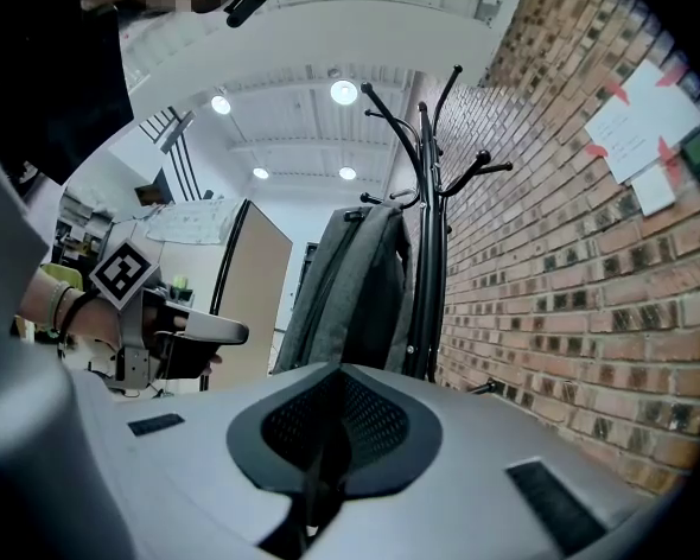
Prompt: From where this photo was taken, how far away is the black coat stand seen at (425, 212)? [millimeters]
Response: Estimated at 292 mm.

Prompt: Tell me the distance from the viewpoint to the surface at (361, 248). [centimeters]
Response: The depth is 18.9 cm.

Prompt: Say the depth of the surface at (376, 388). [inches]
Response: 3.2 in or so.

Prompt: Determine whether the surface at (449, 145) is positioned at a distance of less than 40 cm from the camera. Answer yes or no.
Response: No.

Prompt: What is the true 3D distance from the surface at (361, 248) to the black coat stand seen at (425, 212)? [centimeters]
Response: Close to 18.0 cm.

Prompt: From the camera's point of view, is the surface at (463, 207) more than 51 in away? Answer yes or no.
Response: No.

